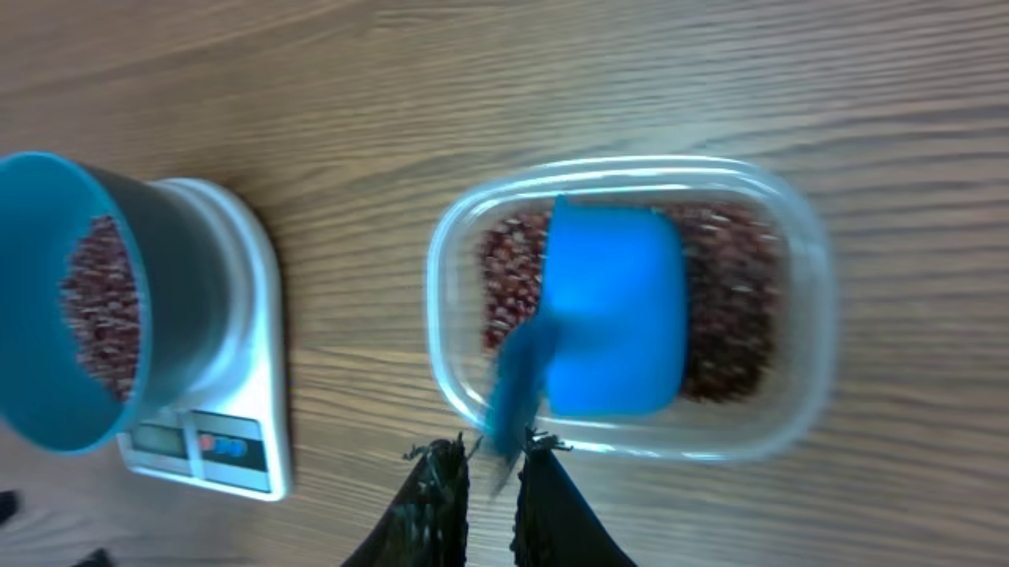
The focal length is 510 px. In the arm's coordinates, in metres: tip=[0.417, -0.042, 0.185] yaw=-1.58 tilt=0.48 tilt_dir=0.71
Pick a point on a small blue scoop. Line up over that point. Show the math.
Small blue scoop: at (628, 306)
Going straight down, the gripper lands at: (616, 321)
Error right in the picture ≈ 0.013 m
Error up in the picture ≈ 0.019 m
Picture right, in the arm's axes = (cos(yaw), sin(yaw)) = (cos(-1.58), sin(-1.58)) = (-0.009, -1.000)
Picture up, in the arm's axes = (-sin(yaw), cos(yaw)) = (1.000, -0.009)
Move = error right * picture right + error up * picture up = 0.013 * (-0.009, -1.000) + 0.019 * (1.000, -0.009) = (0.019, -0.013) m
New position = tip + move = (0.417, -0.042) + (0.019, -0.013) = (0.436, -0.055) m
Length of the move = sqrt(0.019^2 + (-0.013)^2) = 0.023 m
Lined up already (within 0.02 m)? 0.023 >= 0.02, so no
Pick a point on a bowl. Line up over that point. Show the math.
Bowl: at (744, 430)
Going straight down, the gripper lands at: (616, 321)
Error right in the picture ≈ 0.057 m
Error up in the picture ≈ -0.029 m
Picture right, in the arm's axes = (cos(yaw), sin(yaw)) = (cos(-1.58), sin(-1.58)) = (-0.009, -1.000)
Picture up, in the arm's axes = (-sin(yaw), cos(yaw)) = (1.000, -0.009)
Move = error right * picture right + error up * picture up = 0.057 * (-0.009, -1.000) + (-0.029) * (1.000, -0.009) = (-0.030, -0.057) m
New position = tip + move = (0.417, -0.042) + (-0.030, -0.057) = (0.387, -0.099) m
Length of the move = sqrt((-0.030)^2 + (-0.057)^2) = 0.064 m
Lined up already (within 0.02 m)? 0.064 >= 0.02, so no
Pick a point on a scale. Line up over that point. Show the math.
Scale: at (212, 443)
Going straight down, the gripper lands at: (616, 321)
Error right in the picture ≈ -0.276 m
Error up in the picture ≈ -0.102 m
Picture right, in the arm's axes = (cos(yaw), sin(yaw)) = (cos(-1.58), sin(-1.58)) = (-0.009, -1.000)
Picture up, in the arm's axes = (-sin(yaw), cos(yaw)) = (1.000, -0.009)
Move = error right * picture right + error up * picture up = -0.276 * (-0.009, -1.000) + (-0.102) * (1.000, -0.009) = (-0.100, 0.277) m
New position = tip + move = (0.417, -0.042) + (-0.100, 0.277) = (0.317, 0.235) m
Length of the move = sqrt((-0.100)^2 + 0.277^2) = 0.294 m
Lined up already (within 0.02 m)? 0.294 >= 0.02, so no
